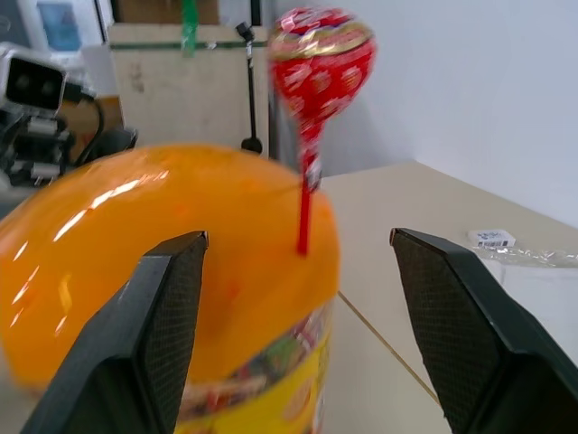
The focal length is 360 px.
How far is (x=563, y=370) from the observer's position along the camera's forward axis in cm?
5.4

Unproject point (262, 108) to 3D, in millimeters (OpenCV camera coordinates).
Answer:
(-59, -309, 1014)

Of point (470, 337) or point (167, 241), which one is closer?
point (470, 337)

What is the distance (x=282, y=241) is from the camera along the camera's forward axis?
0.387ft

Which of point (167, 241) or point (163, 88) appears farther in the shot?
point (163, 88)

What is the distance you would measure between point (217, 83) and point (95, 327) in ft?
3.195

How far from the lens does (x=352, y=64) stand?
0.099 metres

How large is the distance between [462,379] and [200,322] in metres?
0.068

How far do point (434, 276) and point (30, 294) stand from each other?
0.113 meters

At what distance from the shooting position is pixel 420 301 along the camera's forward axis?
0.280ft

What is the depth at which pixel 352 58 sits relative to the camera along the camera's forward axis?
0.099m

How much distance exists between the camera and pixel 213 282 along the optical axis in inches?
4.18

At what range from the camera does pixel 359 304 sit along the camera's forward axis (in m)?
0.382

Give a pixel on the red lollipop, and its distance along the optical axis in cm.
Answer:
(320, 54), 9.7 cm

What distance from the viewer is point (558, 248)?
18.48 inches

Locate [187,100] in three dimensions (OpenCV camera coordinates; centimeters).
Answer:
(-25.4, -30.7, 94.3)

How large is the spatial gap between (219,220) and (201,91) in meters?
0.913
